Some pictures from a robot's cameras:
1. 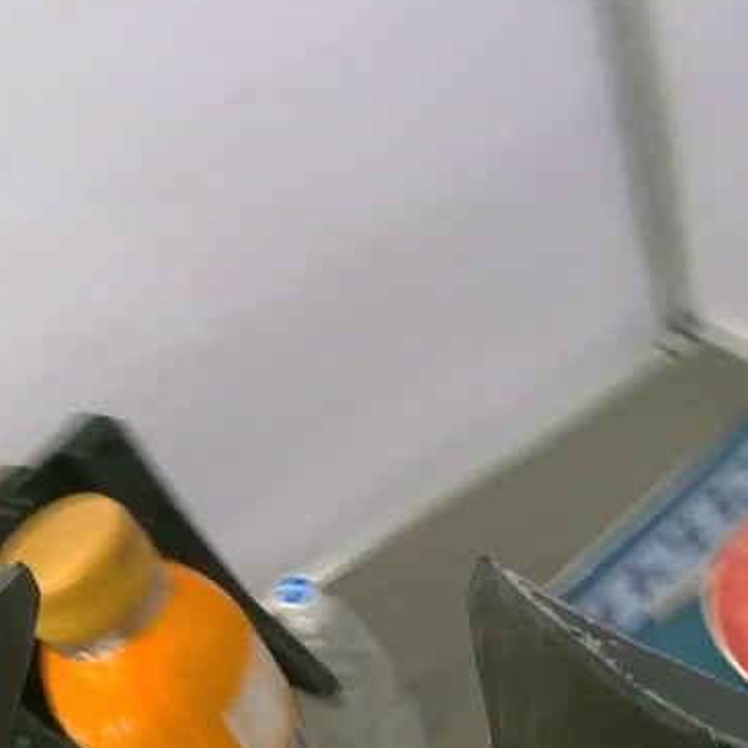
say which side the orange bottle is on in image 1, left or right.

Left.

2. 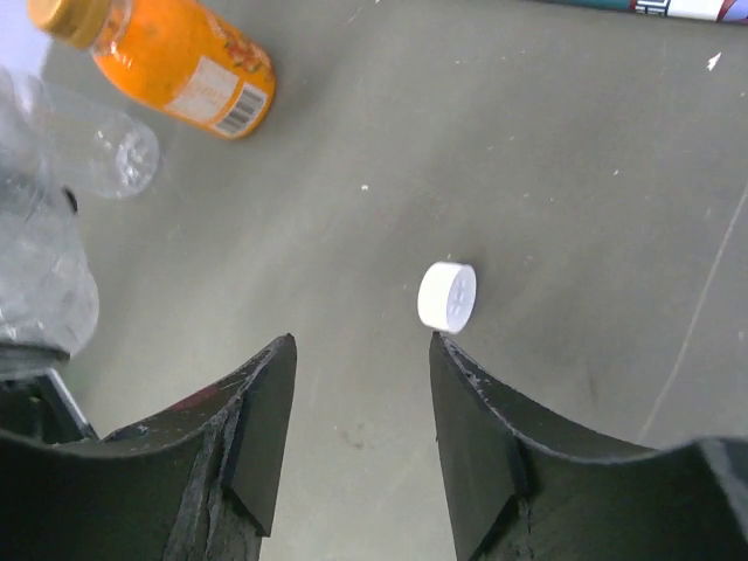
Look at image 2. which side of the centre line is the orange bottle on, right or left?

Left.

